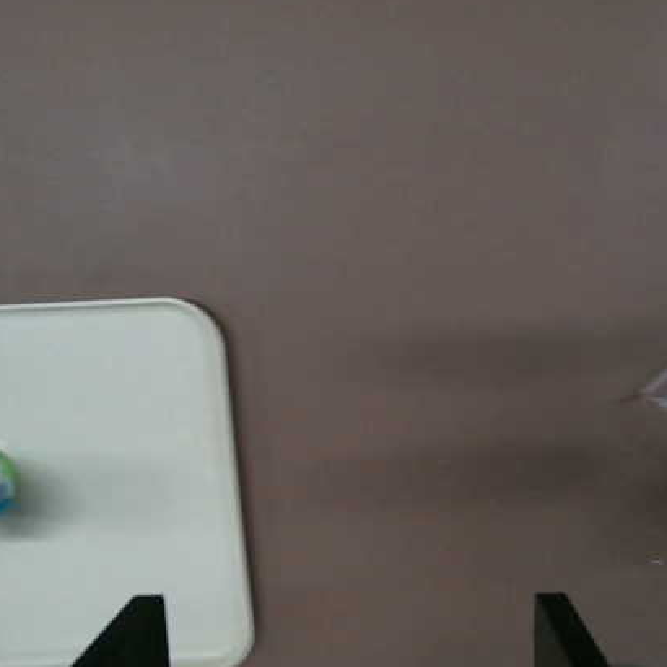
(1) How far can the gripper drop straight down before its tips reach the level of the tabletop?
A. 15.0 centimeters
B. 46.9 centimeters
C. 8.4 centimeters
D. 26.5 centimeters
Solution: D.
